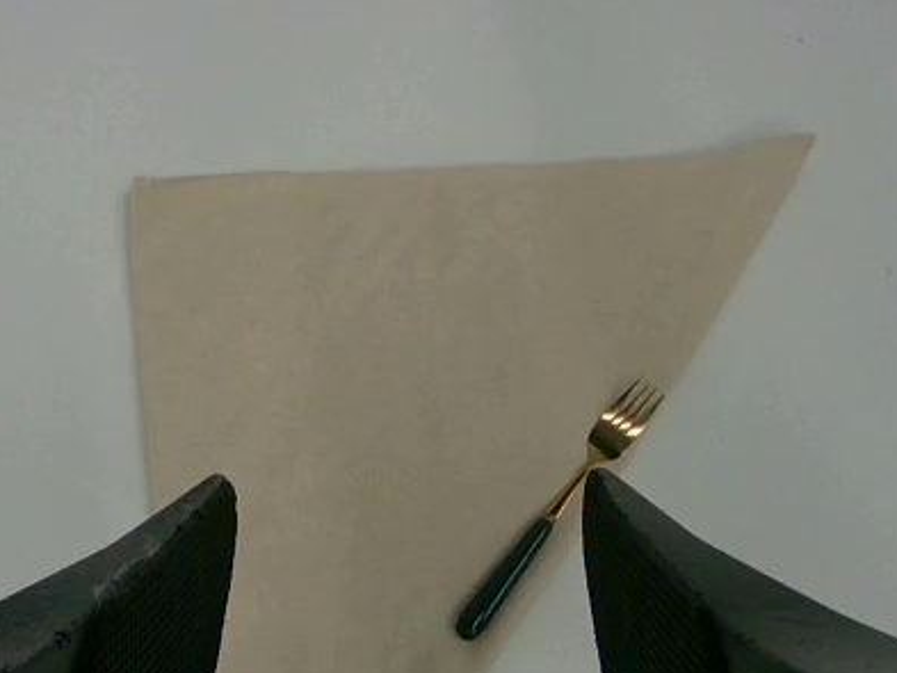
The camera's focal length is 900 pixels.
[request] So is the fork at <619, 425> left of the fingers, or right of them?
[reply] right
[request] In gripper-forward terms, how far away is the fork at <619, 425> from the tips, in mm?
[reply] 246
